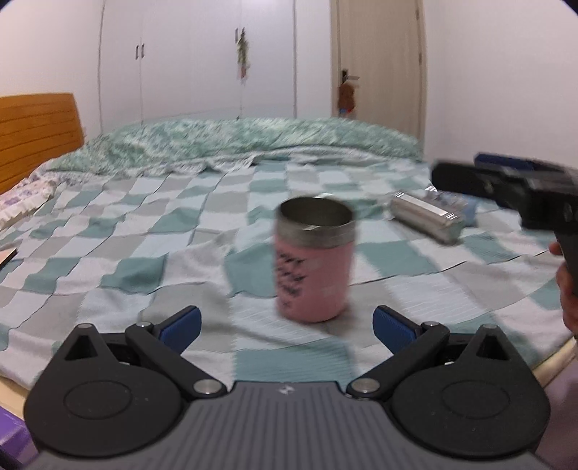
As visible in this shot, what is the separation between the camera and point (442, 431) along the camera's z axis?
3.9cm

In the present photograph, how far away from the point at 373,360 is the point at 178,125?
1.247m

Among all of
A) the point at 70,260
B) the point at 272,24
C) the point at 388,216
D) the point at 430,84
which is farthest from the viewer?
the point at 430,84

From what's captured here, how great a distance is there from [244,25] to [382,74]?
48.94 inches

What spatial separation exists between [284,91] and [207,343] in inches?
84.89

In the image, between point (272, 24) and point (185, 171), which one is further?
point (272, 24)

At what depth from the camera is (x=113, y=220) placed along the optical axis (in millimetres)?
535

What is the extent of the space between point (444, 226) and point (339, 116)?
1.973m

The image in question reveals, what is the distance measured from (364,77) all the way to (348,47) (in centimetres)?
31.2

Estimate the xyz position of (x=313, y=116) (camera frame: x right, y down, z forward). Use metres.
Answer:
(0.210, -1.032, 2.065)

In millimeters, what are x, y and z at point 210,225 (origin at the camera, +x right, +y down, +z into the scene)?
(-147, -31, 498)

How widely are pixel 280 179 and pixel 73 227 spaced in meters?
0.582

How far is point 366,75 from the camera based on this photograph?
1.937 m

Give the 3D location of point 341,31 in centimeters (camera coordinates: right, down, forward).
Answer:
(45.6, -177.4, 174.0)

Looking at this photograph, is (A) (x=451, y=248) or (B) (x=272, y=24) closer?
(A) (x=451, y=248)

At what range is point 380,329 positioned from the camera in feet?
0.424

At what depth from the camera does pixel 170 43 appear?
1.638 meters

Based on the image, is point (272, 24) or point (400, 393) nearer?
point (400, 393)

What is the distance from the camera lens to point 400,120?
213.8 centimetres

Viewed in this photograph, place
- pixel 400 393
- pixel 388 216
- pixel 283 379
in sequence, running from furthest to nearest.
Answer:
pixel 388 216 > pixel 283 379 > pixel 400 393

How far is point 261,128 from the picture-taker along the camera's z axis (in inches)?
40.82

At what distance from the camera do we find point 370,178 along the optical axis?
803 mm

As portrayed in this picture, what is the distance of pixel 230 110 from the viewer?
197.1 centimetres
